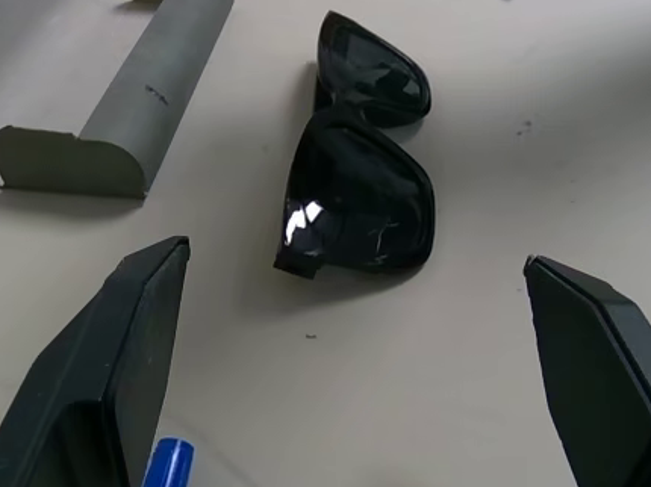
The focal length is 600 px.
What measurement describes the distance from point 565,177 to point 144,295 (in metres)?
0.182

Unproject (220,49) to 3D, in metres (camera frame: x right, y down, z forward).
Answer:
(-0.052, -0.095, 0.289)

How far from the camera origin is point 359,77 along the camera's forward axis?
0.247 m

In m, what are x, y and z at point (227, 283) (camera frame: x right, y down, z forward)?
(-0.032, 0.013, 0.193)

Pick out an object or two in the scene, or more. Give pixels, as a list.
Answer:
- open grey glasses case [47,83]

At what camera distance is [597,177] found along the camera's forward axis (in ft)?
0.754

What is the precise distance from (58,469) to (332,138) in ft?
0.513

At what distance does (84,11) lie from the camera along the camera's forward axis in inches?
12.10

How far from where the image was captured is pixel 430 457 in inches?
6.14

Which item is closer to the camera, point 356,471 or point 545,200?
point 356,471

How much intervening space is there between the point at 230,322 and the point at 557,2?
261 millimetres

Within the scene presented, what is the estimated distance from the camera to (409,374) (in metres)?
0.173

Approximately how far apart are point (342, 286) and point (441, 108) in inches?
4.22

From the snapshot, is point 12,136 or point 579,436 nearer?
point 579,436

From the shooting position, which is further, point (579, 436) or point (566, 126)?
point (566, 126)

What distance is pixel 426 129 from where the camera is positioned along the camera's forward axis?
0.817 ft

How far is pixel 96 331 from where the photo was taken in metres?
0.089

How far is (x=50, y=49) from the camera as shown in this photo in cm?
28.0
